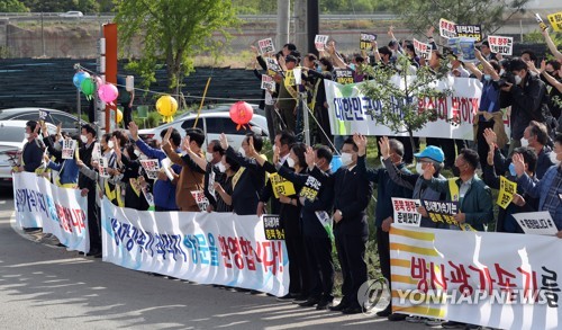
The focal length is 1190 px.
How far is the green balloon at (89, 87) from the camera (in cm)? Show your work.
Edges: (88, 77), (88, 95)
Real size ≈ 32.3 cm
Size in pixels = 95 − 77 = 18 px
Distance from the camera = focal length × real size / size in pixels = 1190 × 32.3 / 18 = 2135.4 cm
